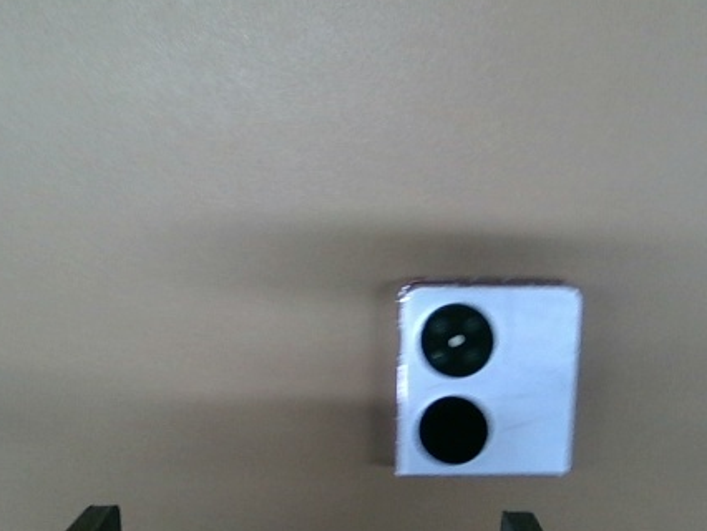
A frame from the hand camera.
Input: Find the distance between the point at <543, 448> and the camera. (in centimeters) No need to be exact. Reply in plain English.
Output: Judging by eye, the point at <543, 448> is 24 centimetres from the camera.
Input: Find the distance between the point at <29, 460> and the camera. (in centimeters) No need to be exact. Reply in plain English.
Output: Judging by eye, the point at <29, 460> is 29 centimetres from the camera.
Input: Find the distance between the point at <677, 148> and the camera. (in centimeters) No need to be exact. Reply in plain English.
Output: Judging by eye, the point at <677, 148> is 27 centimetres from the camera.
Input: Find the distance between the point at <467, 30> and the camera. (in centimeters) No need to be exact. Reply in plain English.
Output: Judging by eye, the point at <467, 30> is 26 centimetres from the camera.
